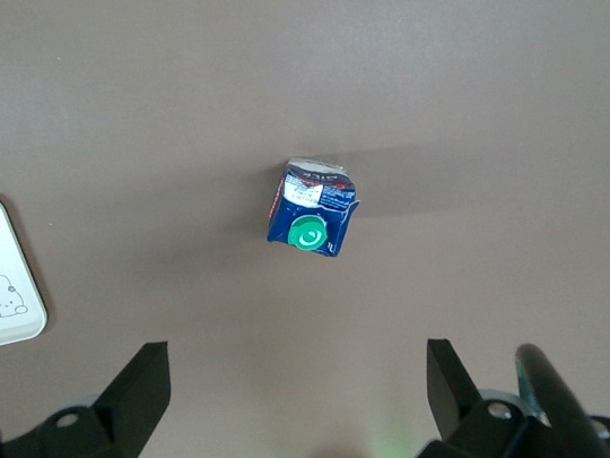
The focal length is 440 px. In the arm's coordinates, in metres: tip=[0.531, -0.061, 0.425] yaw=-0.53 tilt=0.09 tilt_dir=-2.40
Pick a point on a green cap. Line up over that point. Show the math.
Green cap: pixel (307, 232)
Where the gripper would land: (319, 203)
Gap right in the picture ≈ -0.010 m
Gap up in the picture ≈ -0.026 m
Picture right, in the arm's axes = (cos(yaw), sin(yaw)) = (cos(-0.53), sin(-0.53)) = (0.863, -0.506)
Picture up, in the arm's axes = (-sin(yaw), cos(yaw)) = (0.506, 0.863)
Move = gap right × picture right + gap up × picture up = -0.010 × (0.863, -0.506) + (-0.026) × (0.506, 0.863) = (-0.022, -0.017) m
Goal = tip + move = (0.531, -0.061) + (-0.022, -0.017) = (0.509, -0.078) m
Length of the move = √((-0.022)² + (-0.017)²) = 0.028 m
Lined up to begin with (within 0.02 m)? 0.028 ≥ 0.02, so no
